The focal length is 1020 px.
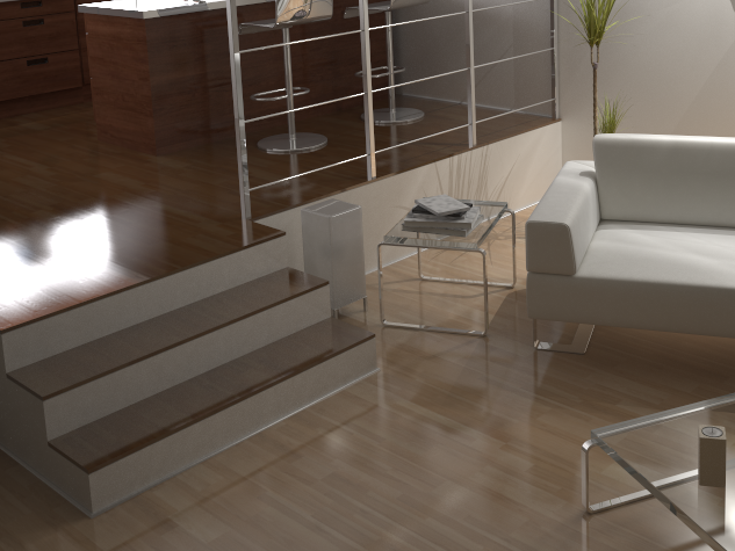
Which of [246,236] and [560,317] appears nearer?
[560,317]

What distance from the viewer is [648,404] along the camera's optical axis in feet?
12.1

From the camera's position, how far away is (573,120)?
5797 mm

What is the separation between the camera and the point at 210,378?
12.2ft

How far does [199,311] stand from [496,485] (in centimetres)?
129

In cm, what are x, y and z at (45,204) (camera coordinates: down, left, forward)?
(-33, 148, 476)

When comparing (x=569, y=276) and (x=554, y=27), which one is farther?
(x=554, y=27)

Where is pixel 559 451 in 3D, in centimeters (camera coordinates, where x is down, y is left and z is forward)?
(56, -62, 344)

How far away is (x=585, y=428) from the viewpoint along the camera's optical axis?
11.7 feet

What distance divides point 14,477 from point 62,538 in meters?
0.42

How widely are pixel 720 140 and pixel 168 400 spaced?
238 centimetres

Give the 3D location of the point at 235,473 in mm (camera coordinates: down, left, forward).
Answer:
(614, 418, 3442)

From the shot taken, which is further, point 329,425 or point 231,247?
point 231,247

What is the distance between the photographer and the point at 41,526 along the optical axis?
128 inches

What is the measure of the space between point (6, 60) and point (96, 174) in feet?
6.01

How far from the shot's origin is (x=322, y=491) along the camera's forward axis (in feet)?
10.9

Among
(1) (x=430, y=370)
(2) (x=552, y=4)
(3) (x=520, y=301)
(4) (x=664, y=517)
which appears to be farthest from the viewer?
(2) (x=552, y=4)

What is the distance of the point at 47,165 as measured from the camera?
543cm

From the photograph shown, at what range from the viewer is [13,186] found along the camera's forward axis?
508cm

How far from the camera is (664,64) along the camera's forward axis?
17.3 ft

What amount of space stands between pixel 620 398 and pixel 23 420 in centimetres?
203

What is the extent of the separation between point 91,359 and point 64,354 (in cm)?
11

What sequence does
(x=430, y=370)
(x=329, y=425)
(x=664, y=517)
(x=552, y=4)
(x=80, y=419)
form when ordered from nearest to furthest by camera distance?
1. (x=664, y=517)
2. (x=80, y=419)
3. (x=329, y=425)
4. (x=430, y=370)
5. (x=552, y=4)
